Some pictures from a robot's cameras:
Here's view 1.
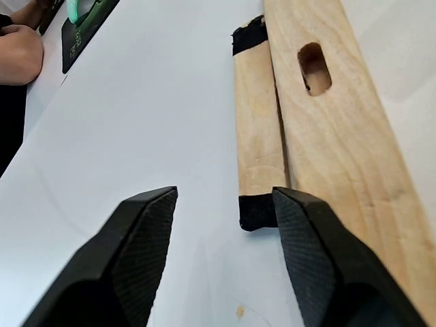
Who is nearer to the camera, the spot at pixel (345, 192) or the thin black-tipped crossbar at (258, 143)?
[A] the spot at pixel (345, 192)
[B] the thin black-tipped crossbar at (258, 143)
A
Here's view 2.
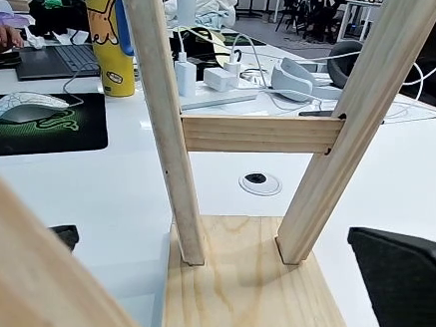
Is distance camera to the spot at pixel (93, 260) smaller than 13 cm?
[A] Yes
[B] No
B
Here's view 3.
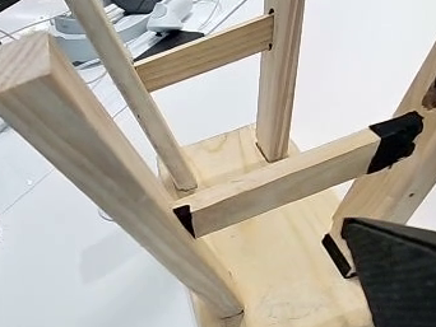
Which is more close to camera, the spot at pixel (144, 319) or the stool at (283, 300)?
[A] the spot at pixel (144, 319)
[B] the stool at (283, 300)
B
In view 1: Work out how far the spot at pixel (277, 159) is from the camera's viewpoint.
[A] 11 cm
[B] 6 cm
A
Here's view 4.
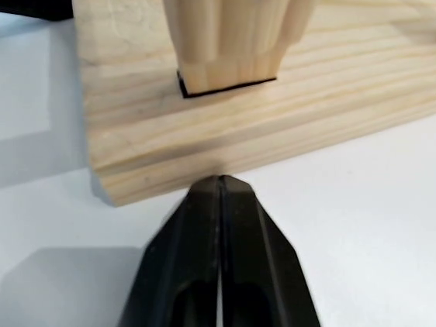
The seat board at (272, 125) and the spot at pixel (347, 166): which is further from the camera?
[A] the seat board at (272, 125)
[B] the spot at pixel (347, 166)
B
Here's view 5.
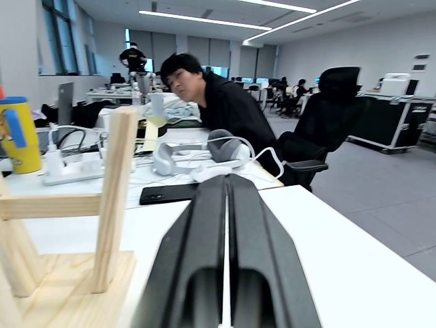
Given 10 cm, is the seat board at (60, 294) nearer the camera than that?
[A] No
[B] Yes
A
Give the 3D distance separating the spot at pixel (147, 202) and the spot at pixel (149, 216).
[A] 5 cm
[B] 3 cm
A
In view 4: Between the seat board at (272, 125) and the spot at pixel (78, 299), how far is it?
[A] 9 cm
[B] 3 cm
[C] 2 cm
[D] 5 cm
A
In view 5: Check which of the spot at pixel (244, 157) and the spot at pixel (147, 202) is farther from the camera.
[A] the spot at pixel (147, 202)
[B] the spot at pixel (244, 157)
B
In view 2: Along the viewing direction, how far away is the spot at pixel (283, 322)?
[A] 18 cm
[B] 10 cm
A
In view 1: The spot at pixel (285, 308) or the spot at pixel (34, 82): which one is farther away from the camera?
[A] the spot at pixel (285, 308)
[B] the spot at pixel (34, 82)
B
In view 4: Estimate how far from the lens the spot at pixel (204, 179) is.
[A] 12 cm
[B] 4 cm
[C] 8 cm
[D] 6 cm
C
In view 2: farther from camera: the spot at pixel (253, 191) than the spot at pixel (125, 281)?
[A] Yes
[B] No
A
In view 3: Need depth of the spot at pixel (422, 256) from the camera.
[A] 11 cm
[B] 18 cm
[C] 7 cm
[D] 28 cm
C
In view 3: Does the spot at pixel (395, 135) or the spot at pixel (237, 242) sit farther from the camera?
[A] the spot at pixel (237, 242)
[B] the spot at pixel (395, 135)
A
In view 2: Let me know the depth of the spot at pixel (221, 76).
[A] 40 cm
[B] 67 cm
B
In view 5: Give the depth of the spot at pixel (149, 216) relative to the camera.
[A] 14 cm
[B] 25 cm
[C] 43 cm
C
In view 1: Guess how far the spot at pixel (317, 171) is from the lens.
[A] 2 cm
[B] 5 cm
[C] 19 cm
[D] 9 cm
D
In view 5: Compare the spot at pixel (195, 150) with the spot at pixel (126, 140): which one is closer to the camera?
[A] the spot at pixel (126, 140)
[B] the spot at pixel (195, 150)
A
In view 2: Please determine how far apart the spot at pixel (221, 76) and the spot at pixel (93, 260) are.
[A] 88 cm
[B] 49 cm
B
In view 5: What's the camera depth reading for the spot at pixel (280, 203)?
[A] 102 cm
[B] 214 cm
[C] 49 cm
C
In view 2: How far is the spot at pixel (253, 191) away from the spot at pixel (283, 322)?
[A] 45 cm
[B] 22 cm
B
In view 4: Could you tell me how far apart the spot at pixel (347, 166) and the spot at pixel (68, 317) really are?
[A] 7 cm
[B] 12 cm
B
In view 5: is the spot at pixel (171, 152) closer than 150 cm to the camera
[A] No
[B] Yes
B
